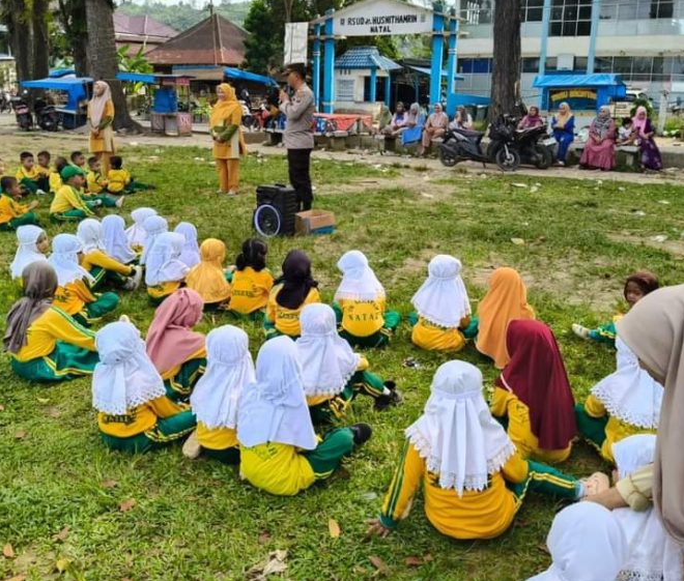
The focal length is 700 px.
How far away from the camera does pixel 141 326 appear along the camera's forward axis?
526 cm

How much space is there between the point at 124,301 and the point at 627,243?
5012mm

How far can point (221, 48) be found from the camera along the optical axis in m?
35.9

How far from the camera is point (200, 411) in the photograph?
328cm

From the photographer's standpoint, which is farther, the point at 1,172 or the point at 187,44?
the point at 187,44

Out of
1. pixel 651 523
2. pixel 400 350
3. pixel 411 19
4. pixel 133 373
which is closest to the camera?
pixel 651 523

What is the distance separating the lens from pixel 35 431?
12.3 ft

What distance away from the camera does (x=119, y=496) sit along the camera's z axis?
315 cm

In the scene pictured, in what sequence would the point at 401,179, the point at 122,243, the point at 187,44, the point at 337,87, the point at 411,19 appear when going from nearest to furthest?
the point at 122,243, the point at 401,179, the point at 411,19, the point at 337,87, the point at 187,44

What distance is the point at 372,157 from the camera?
14976 mm

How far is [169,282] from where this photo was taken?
5.51 m

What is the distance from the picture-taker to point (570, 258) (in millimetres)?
6801

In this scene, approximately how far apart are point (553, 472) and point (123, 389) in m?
1.98

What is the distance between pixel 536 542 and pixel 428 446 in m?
0.65

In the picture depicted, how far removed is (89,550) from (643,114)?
1259 centimetres

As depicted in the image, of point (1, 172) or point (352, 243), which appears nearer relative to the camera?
point (352, 243)

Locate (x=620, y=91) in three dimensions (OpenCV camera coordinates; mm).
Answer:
(6874, -4916, 17177)

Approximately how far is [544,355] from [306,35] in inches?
712

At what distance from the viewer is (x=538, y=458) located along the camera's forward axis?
10.9 feet

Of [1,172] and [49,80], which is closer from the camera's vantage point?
[1,172]

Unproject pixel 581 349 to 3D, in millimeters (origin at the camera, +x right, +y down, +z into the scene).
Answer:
(1620, 399, 4697)

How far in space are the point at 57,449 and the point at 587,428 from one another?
266 centimetres

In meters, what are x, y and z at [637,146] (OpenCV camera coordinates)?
(5.62, -2.74, 13.21)
